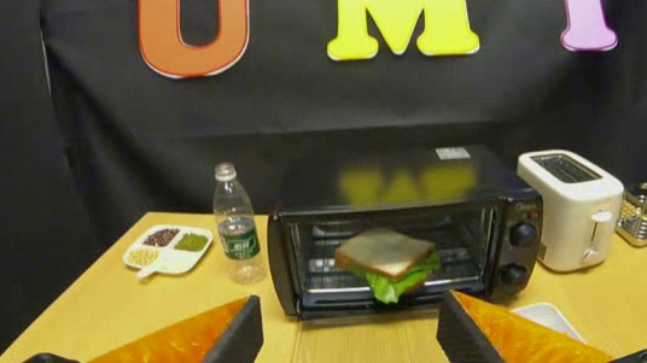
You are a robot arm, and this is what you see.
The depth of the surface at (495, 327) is 11.5 cm.
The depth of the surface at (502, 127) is 77.9 cm.
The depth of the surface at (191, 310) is 52.5 cm.
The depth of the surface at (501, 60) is 73.6 cm.
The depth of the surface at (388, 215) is 42.0 cm.
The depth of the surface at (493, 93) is 75.8 cm.
